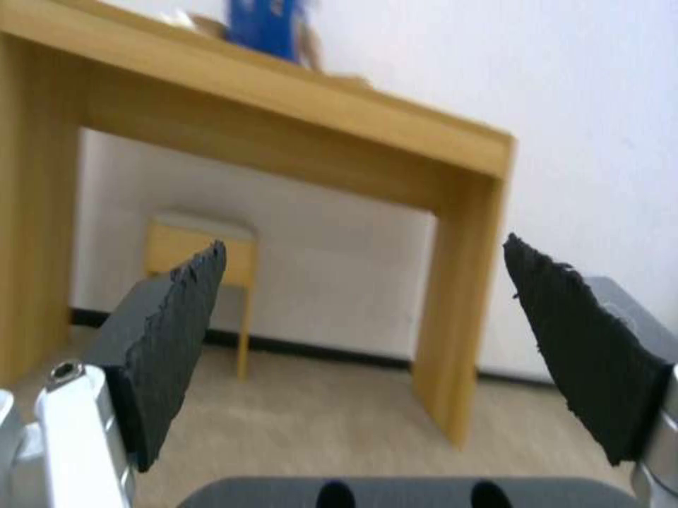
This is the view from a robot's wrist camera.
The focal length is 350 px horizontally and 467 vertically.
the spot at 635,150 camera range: 162.0 centimeters
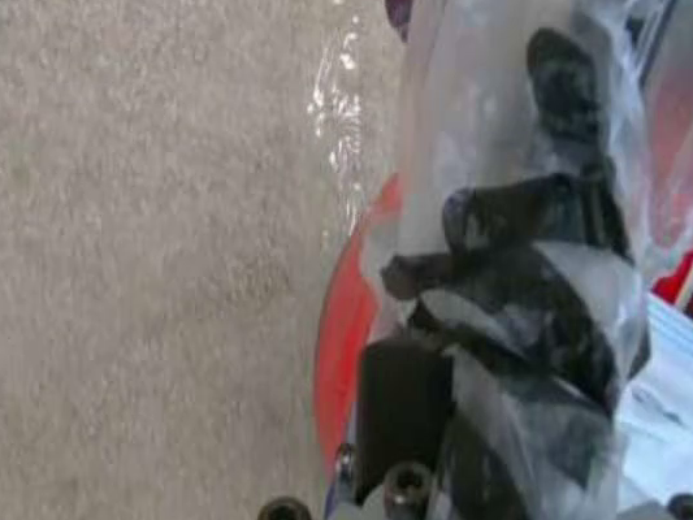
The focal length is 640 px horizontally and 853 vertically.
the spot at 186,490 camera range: 36.6 centimeters
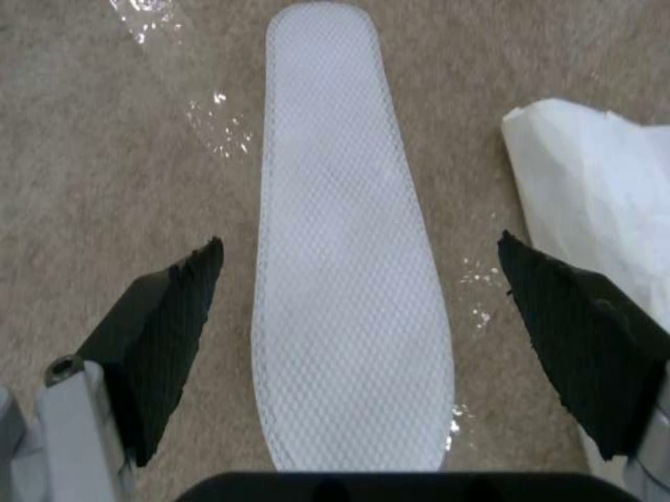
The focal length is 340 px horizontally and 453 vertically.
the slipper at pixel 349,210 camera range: 20.2 centimeters
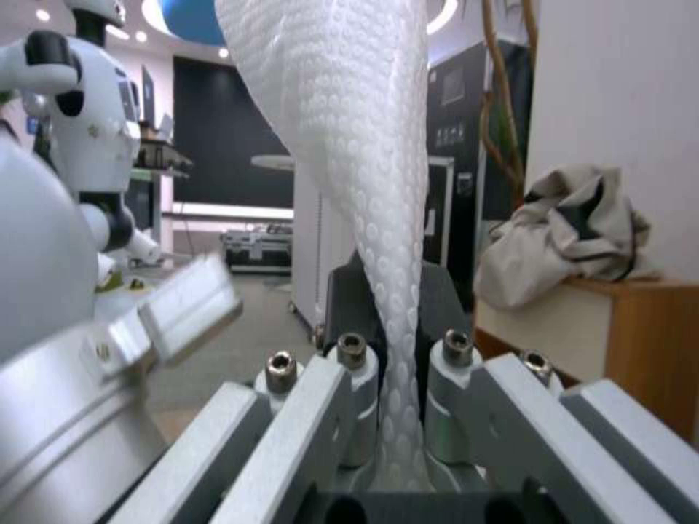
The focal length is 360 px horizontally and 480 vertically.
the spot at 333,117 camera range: 12.3 centimeters
